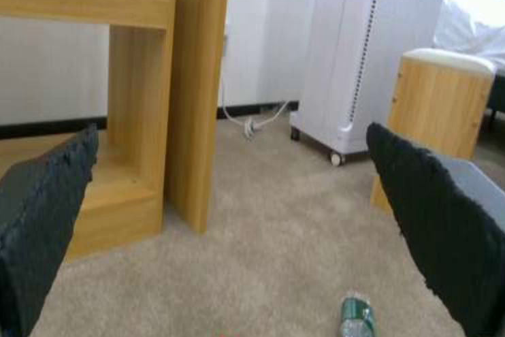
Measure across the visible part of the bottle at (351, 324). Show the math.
Physical size: about 7.4 cm
Edges: (339, 326), (375, 322)
Size in pixels = sqrt((375 - 339)^2 + (326 - 322)^2) = 36 px
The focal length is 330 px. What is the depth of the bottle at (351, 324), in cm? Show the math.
Distance from the camera = focal length * physical size / size in pixels = 330 * 7.4 / 36 = 67.8 cm
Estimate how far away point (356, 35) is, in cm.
131.9
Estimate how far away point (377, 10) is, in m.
1.27
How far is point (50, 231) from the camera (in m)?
0.09
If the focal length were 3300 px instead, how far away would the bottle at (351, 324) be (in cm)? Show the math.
Distance from the camera = focal length * physical size / size in pixels = 3300 * 7.4 / 36 = 678.3 cm
